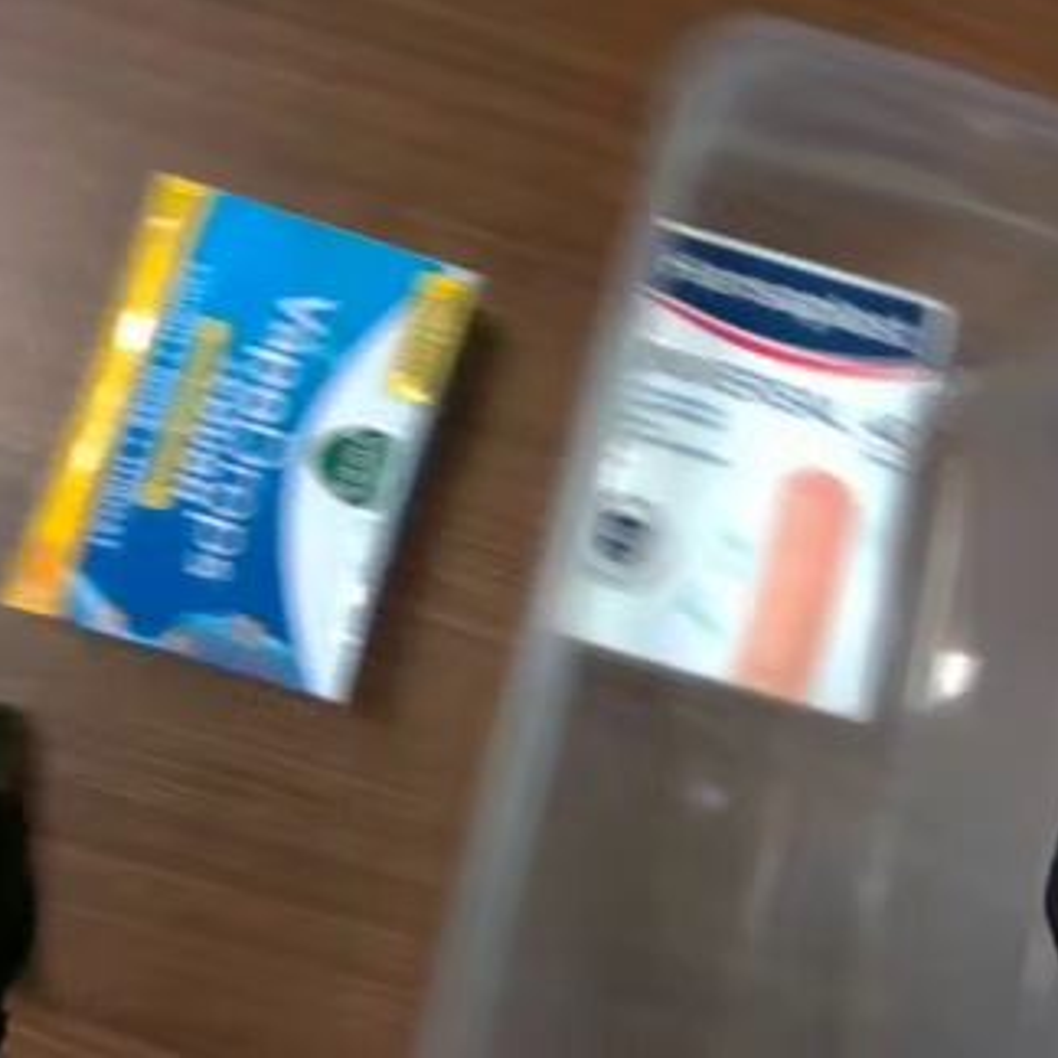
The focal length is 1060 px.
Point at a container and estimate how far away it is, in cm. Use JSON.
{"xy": [752, 880], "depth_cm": 28.5}
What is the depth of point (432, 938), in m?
0.271
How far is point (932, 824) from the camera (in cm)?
29.5
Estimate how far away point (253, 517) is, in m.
0.249
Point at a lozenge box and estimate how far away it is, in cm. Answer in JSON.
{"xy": [207, 537], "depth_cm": 24.8}
